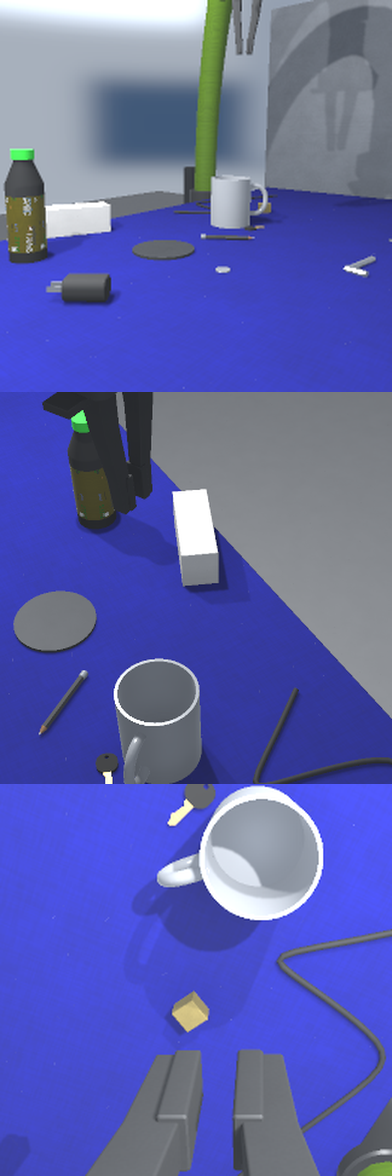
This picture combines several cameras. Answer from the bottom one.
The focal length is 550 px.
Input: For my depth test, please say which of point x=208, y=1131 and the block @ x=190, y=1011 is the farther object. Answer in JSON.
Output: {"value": "point x=208, y=1131"}
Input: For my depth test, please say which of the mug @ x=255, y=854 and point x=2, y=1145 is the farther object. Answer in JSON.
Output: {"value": "point x=2, y=1145"}
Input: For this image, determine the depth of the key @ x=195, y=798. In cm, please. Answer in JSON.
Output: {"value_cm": 42.7}
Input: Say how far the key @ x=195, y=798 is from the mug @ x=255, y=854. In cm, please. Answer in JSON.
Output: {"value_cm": 6.3}
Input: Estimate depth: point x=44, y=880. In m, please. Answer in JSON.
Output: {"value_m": 0.465}
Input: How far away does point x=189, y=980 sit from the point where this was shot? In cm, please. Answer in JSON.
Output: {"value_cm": 48.8}
